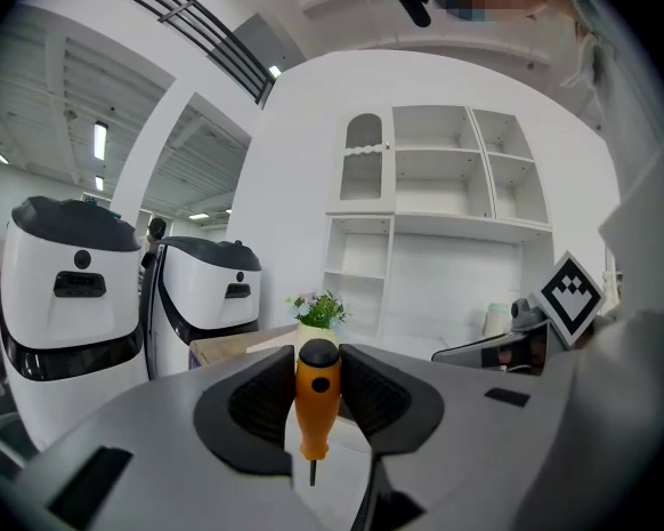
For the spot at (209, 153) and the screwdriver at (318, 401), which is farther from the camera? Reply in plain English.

I think the spot at (209, 153).

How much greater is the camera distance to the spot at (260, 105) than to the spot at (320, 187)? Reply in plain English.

0.53 m behind.

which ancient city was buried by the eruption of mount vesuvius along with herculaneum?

pompeii was buried along with herculaneum in 79 ad.

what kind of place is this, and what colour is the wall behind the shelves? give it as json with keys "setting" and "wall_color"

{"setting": "indoors", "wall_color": "white"}

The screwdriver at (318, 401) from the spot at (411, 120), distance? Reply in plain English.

1.20 m or so.

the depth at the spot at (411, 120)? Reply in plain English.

Close to 0.75 m.

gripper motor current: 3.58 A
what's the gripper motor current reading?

3.58 A

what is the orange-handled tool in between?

it's held between the two black jaws of the gripper.

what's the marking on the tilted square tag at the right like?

it's a black and white blocky pattern, with a black diamond-shaped border and white squares inside.

